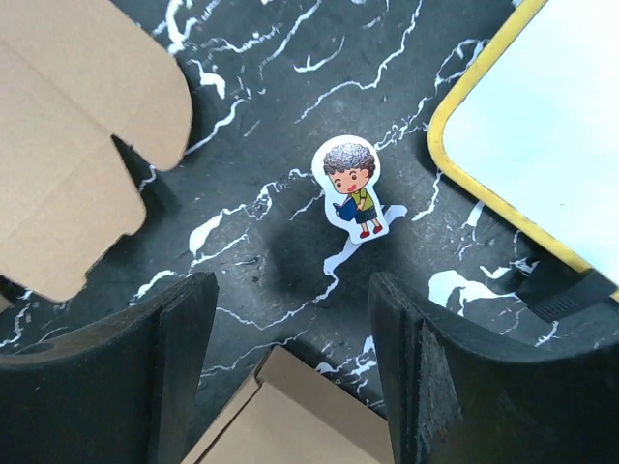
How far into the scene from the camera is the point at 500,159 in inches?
5.70

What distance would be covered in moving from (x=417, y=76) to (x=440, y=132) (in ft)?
0.150

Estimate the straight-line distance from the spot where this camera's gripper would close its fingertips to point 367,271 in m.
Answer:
0.060

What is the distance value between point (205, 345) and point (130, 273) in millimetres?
102

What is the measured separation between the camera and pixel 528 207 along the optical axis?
5.91 inches

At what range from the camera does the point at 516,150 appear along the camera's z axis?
140 mm

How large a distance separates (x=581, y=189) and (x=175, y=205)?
0.600 ft

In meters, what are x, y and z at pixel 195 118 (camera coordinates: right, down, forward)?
(-0.059, -0.060, 0.195)

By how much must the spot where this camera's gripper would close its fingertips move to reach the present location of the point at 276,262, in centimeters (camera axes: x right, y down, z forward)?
(-1.0, -0.3, 5.1)

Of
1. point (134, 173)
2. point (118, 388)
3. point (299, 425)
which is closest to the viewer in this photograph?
point (118, 388)

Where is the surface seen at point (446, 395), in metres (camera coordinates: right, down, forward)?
(0.025, 0.030, 0.071)

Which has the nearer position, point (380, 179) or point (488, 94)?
point (488, 94)

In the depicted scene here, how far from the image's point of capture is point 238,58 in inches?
7.39

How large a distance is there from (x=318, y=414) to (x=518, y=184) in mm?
133

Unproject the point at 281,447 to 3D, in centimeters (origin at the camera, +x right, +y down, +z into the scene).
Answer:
(-1.3, 10.1, 18.0)

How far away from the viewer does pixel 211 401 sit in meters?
0.217

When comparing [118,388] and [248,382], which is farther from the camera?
[248,382]

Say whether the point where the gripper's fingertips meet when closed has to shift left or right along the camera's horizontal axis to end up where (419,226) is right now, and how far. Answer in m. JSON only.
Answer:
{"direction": "right", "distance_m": 0.062}

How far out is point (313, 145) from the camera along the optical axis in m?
0.190

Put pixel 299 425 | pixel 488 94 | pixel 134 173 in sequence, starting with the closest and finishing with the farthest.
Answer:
pixel 488 94, pixel 299 425, pixel 134 173

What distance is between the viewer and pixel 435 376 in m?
0.076

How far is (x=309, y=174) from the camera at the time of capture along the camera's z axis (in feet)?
0.630

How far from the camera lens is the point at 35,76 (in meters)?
0.188

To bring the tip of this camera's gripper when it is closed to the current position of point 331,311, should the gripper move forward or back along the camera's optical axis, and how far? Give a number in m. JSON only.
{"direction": "forward", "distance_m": 0.052}

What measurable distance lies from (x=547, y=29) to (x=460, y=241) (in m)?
0.098

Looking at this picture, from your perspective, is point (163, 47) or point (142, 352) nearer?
point (142, 352)

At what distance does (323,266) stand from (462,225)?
7.2 centimetres
